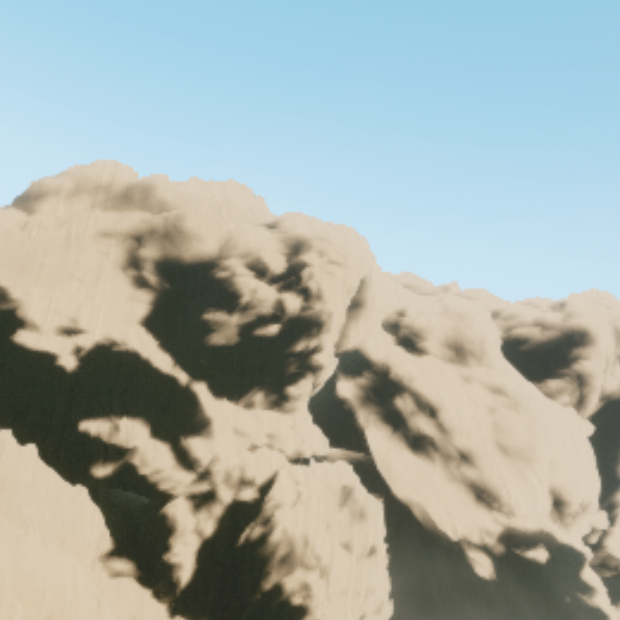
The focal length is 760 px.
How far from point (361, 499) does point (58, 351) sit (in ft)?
90.4

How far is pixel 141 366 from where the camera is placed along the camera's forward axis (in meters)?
60.2

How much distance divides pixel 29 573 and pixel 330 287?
115ft

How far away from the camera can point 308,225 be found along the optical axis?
238 feet

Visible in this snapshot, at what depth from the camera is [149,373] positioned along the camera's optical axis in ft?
198

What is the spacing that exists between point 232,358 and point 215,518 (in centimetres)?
1260

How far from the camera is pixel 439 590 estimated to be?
7174 cm

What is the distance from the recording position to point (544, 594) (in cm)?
7117

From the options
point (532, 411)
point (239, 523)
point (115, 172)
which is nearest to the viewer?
point (239, 523)

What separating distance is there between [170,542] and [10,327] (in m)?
20.0

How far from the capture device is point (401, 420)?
8242cm

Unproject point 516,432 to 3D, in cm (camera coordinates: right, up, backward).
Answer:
(2019, -1165, -8174)

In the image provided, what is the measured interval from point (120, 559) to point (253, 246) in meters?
27.9

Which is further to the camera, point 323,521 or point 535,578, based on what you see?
point 535,578

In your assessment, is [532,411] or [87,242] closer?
[87,242]

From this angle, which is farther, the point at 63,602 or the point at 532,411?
the point at 532,411

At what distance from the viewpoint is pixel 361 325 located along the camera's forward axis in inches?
2860

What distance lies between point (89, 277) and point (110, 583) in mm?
23768

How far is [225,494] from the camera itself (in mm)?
57008

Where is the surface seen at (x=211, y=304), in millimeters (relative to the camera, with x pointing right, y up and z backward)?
(-8520, 734, -63965)

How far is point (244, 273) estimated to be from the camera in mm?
65426

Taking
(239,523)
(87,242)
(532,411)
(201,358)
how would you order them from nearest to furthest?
(239,523)
(201,358)
(87,242)
(532,411)

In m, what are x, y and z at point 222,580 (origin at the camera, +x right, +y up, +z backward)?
(-6.41, -18.38, -56.45)
